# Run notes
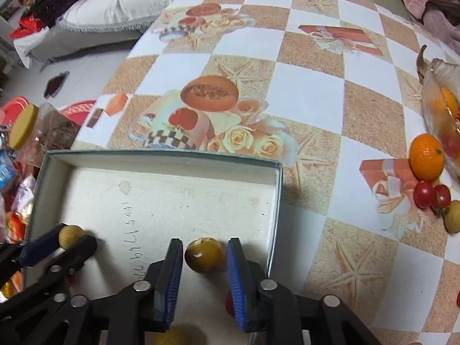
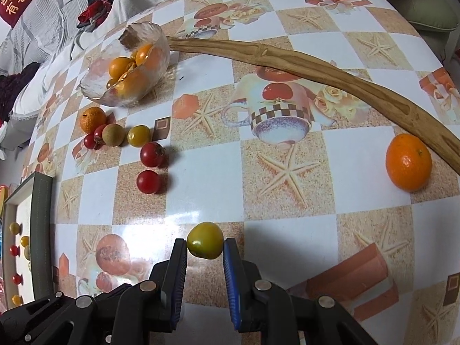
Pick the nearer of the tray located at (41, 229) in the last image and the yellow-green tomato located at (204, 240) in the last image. the yellow-green tomato
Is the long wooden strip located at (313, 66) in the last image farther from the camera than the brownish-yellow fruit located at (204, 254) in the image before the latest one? yes
